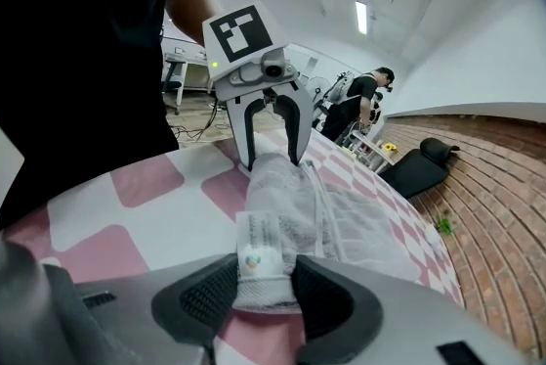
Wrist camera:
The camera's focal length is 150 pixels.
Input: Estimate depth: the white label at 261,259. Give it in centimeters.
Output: 10.4 centimeters.
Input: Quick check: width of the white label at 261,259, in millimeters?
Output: 33 millimeters.
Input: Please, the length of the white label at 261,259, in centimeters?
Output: 5.3 centimeters.
